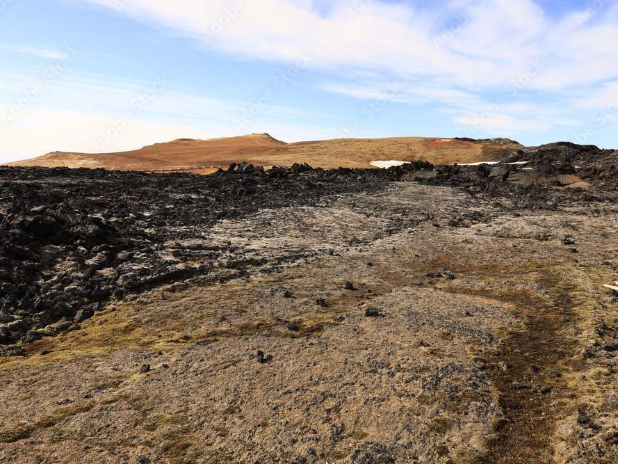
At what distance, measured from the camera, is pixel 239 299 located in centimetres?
1193

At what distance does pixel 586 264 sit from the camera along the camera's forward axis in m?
15.4

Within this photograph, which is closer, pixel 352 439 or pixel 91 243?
pixel 352 439

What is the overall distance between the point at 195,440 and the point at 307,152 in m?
60.9

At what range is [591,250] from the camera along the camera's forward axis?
56.0 ft

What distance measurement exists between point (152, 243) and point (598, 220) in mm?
21379

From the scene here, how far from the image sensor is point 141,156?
221ft

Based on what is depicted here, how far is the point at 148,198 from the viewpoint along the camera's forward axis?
2232 centimetres

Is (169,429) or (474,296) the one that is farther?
(474,296)

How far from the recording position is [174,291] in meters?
12.6

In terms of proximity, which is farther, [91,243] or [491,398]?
[91,243]

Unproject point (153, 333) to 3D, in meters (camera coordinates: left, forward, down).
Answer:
(3.63, 10.24, 2.38)

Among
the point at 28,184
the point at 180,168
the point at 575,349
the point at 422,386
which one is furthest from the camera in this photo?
the point at 180,168

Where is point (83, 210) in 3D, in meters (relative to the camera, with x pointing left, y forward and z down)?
(9.20, 17.89, -0.88)

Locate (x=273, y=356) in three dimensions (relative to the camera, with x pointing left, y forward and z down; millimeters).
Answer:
(710, 8741, 2492)

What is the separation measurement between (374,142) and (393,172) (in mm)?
34237

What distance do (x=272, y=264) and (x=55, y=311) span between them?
6.48 m

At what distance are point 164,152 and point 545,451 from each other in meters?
75.5

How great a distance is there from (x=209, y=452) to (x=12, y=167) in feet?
109

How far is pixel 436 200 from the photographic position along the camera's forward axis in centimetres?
2660

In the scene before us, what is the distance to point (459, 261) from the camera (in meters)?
16.1

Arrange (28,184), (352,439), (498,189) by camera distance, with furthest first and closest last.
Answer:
(498,189)
(28,184)
(352,439)

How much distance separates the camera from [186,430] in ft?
21.6
